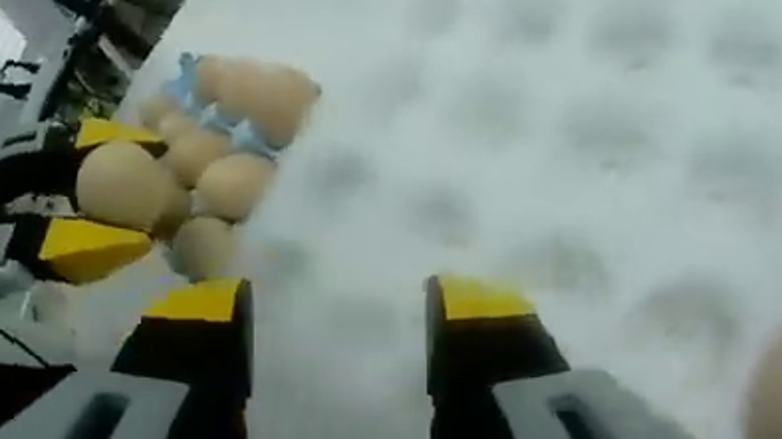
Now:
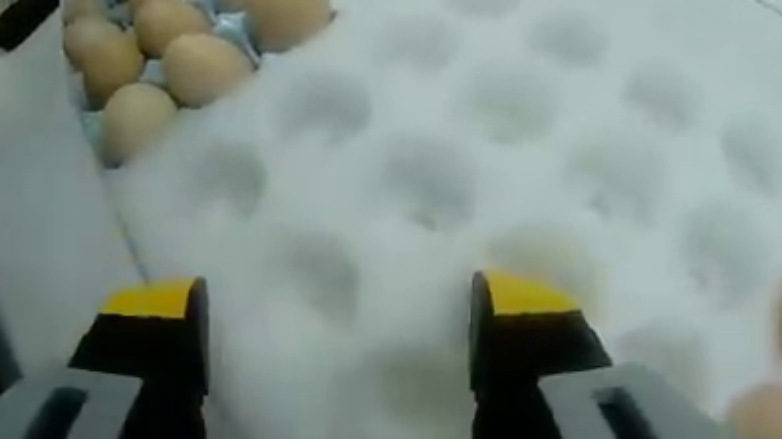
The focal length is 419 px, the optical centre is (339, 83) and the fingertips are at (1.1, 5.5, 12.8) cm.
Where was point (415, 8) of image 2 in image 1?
[383, 53]
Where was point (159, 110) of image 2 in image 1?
[218, 235]
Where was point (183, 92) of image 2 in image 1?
[227, 212]
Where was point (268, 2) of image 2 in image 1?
[264, 105]
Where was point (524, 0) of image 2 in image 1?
out of view
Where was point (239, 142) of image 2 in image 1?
[283, 236]
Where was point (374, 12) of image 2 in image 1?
[349, 75]
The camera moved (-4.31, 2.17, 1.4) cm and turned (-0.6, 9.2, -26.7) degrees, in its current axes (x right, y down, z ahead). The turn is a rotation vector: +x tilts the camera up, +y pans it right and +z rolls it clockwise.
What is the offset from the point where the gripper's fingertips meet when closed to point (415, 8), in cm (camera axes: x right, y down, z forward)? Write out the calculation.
Match in image 1: (383, 53)
Lens distortion: small
Without the rotation = (383, 53) rotated by (0.6, -9.2, 26.7) degrees = (328, 56)
Shift in x = 328 - 415 = -87 px
Pixels from centre = 328 - 339 = -11 px
Depth = (focal length · move right - pixels from centre · move ahead) / shift = (419 · (-4.31) - (-11) · 1.4) / (-87) = (-1805.89 - (-15.4)) / (-87) = -1790.49 / (-87) = 20.6 cm
Right of the camera = (x - centre x) · depth / focal length = (415 - 339) · 20.6 / 419 = 3.7 cm
Down from the camera = (y - centre y) · depth / focal length = (8 - 83) · 20.6 / 419 = -3.7 cm
From the fingertips = (right, down, depth) - fingertips = (3.7, -3.7, 20.6) - (1.1, 5.5, 12.8) = (2.6, -9.2, 7.8) cm
Would the fingertips close on that exact spot? no
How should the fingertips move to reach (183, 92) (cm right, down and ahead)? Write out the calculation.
Match in image 1: (227, 212)
Lens distortion: small
Without the rotation = (227, 212) rotated by (0.6, -9.2, 26.7) degrees = (104, 132)
Shift in x = 104 - 183 = -79 px
Pixels from centre = 104 - 339 = -235 px
Depth = (focal length · move right - pixels from centre · move ahead) / shift = (419 · (-4.31) - (-235) · 1.4) / (-79) = (-1805.89 - (-329)) / (-79) = -1476.89 / (-79) = 18.7 cm
Right of the camera ≈ -7.3 cm
Down from the camera ≈ 0.4 cm
From the fingertips = (right, down, depth) - fingertips = (-7.3, 0.4, 18.7) - (1.1, 5.5, 12.8) = (-8.4, -5.1, 5.9) cm
Would the fingertips close on that exact spot? no
